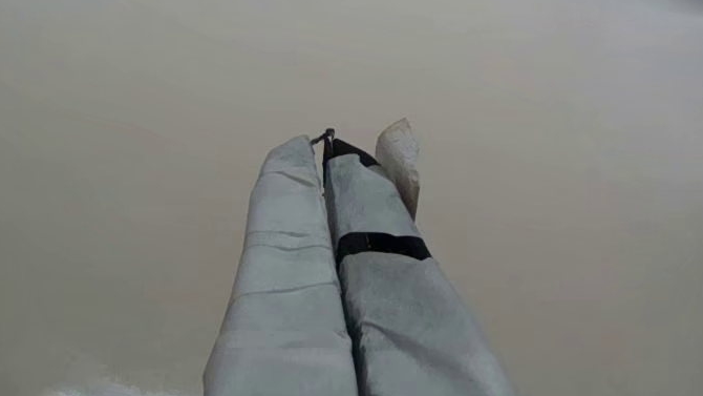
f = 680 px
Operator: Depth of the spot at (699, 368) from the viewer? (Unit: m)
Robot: Approximately 0.260 m.
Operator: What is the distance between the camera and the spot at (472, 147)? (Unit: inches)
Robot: Approximately 12.2 in.
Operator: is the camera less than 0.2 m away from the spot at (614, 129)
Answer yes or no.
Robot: No.
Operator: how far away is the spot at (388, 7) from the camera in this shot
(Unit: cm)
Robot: Approximately 35.9 cm.
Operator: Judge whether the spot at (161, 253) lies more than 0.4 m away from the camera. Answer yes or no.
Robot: No.
